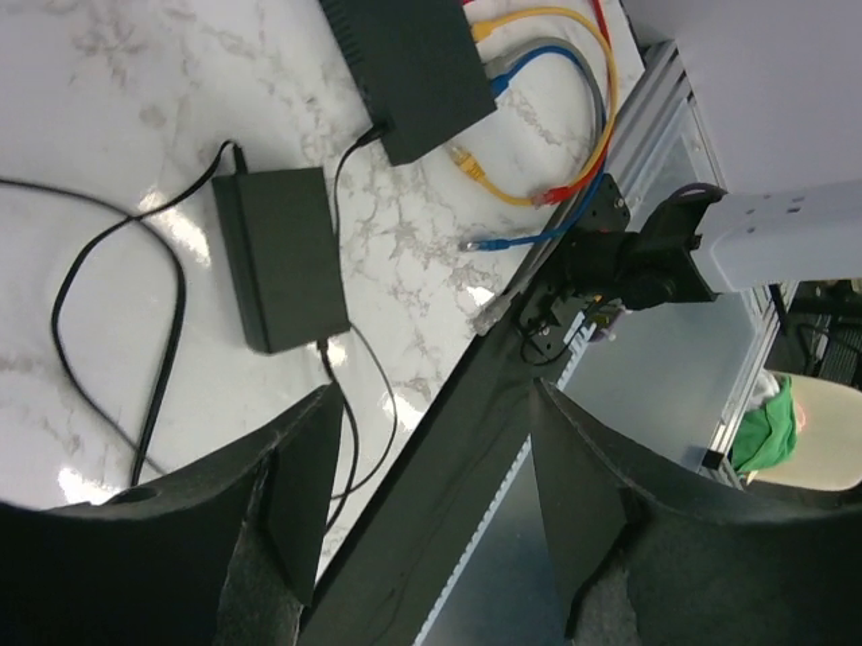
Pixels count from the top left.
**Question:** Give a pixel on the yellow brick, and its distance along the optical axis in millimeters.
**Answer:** Not in the image

**Question:** Depth estimate for the switch, please.
**Answer:** Around 359 millimetres

